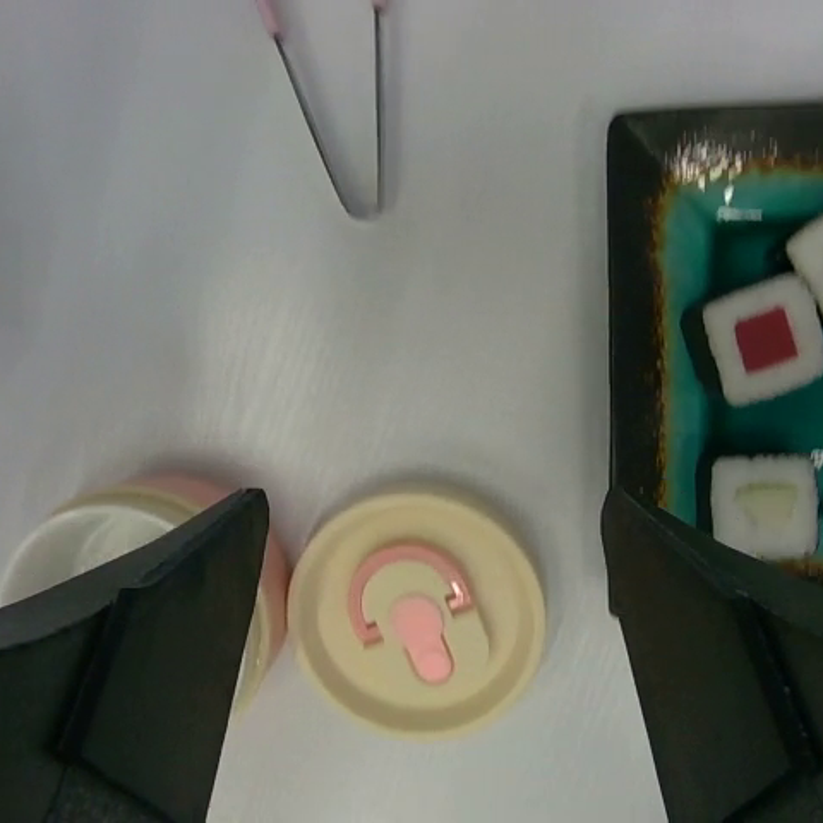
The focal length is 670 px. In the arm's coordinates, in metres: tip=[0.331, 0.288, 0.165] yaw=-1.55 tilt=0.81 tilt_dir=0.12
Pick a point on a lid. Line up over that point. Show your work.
Lid: pixel (417, 600)
Going straight down, the gripper lands at: (474, 439)
Offset right in the picture: about -0.024 m
Offset up in the picture: about -0.069 m
Picture right, in the arm's axes = (cos(yaw), sin(yaw)) = (cos(-1.55), sin(-1.55)) = (0.021, -1.000)
Picture up, in the arm's axes = (-sin(yaw), cos(yaw)) = (1.000, 0.021)
Move = offset right * picture right + offset up * picture up = -0.024 * (0.021, -1.000) + (-0.069) * (1.000, 0.021) = (-0.070, 0.023) m
Goal = tip + move = (0.331, 0.288) + (-0.070, 0.023) = (0.261, 0.311) m
Length of the move = sqrt((-0.070)^2 + 0.023^2) = 0.074 m
Lined up before moving (within 0.02 m)? 0.074 >= 0.02, so no
